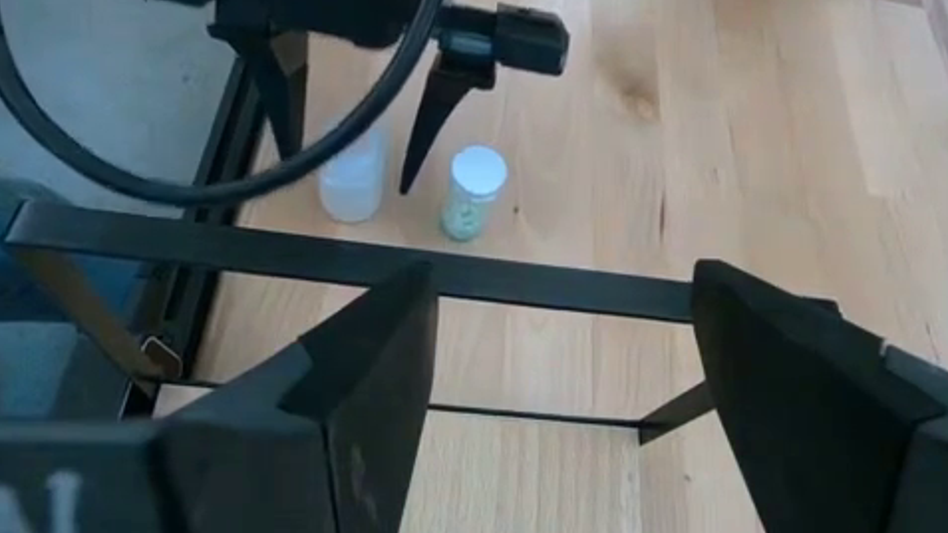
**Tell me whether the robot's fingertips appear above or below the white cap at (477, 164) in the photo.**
below

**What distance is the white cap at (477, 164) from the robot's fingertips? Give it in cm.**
20.0 cm

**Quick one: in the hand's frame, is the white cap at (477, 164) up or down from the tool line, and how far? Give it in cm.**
down 4.0 cm

